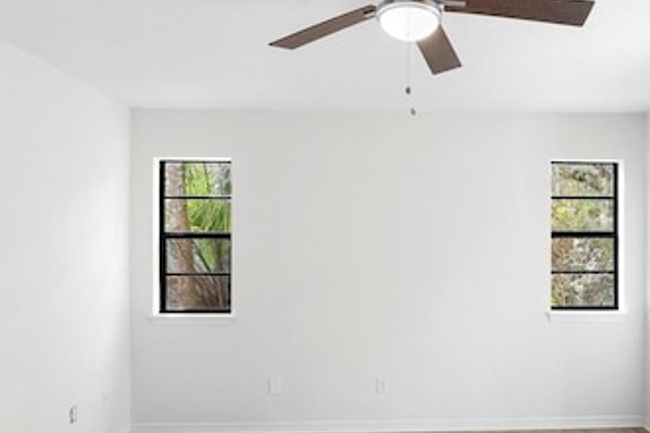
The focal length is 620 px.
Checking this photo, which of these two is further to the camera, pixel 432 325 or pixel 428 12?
pixel 432 325

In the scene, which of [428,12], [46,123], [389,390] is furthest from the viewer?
[389,390]

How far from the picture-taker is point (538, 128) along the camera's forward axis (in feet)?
15.5

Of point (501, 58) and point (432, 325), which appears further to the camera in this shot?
point (432, 325)

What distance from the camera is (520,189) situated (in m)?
4.72

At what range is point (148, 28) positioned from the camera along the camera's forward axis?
332cm

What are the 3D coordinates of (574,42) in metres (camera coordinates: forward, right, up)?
(3.13, 1.29, 0.90)

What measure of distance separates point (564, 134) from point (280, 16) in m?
2.66

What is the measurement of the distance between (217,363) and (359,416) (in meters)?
1.15

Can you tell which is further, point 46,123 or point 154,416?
point 154,416

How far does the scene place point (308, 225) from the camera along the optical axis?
4877 mm

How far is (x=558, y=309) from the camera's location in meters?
4.70

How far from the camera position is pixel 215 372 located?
4866mm

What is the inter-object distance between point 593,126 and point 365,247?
2.02 meters

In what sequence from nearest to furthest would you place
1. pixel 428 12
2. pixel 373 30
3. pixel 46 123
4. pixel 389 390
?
pixel 428 12 → pixel 373 30 → pixel 46 123 → pixel 389 390

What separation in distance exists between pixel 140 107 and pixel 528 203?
9.92ft

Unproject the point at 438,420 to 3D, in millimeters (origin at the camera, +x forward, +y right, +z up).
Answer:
(4649, 877, -1574)

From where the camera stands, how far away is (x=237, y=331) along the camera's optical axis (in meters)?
4.87

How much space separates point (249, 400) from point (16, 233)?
203cm

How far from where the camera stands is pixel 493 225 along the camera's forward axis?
472 centimetres

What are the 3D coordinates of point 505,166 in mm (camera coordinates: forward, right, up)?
(4746, 1412, 393)

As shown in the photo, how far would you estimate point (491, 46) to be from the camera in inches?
129

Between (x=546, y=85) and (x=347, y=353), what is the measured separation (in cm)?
243
